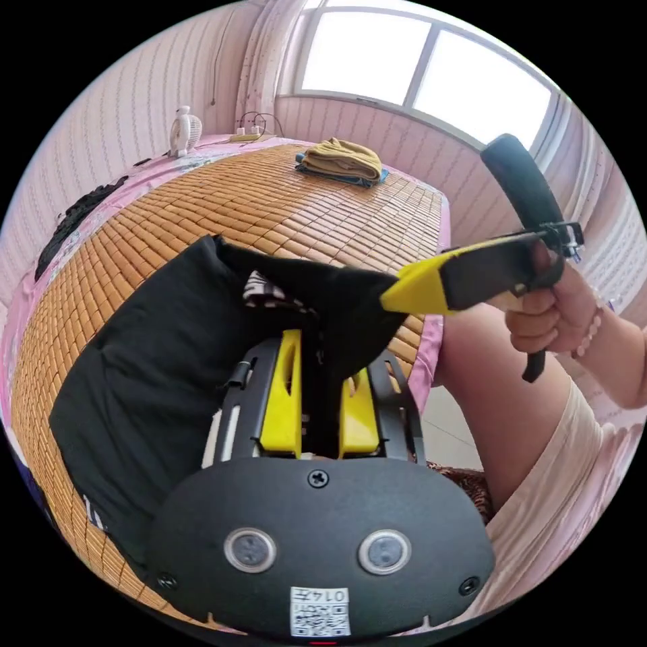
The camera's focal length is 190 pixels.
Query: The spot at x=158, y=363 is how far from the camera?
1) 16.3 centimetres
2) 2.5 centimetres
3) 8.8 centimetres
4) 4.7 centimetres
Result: 1
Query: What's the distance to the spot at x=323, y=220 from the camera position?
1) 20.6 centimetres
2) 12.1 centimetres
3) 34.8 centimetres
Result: 3
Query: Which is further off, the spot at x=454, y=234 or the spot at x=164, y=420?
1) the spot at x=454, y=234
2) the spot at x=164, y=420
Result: 1
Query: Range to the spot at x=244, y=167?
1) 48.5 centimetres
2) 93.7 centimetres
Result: 1
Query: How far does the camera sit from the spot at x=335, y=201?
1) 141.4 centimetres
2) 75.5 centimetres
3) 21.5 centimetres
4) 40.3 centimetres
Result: 4
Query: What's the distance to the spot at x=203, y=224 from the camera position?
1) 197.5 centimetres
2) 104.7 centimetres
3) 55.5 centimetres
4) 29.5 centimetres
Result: 4
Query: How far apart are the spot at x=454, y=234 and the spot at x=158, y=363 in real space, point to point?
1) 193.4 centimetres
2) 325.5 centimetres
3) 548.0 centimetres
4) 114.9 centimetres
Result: 1
